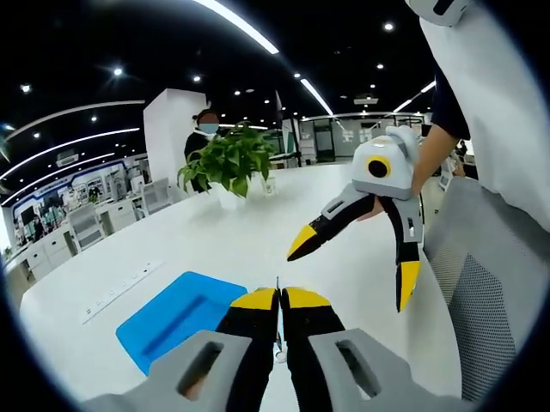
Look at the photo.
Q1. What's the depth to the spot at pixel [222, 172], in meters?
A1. I'd estimate 0.600 m.

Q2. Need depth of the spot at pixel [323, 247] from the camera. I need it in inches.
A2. It's 14.4 in away.

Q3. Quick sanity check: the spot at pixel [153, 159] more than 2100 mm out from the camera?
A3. Yes

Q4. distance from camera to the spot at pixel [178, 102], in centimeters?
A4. Around 255.6 cm.

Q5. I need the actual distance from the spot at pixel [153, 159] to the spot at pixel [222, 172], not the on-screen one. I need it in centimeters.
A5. They're about 326.8 cm apart.

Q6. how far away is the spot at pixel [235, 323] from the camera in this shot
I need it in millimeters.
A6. 66 mm.

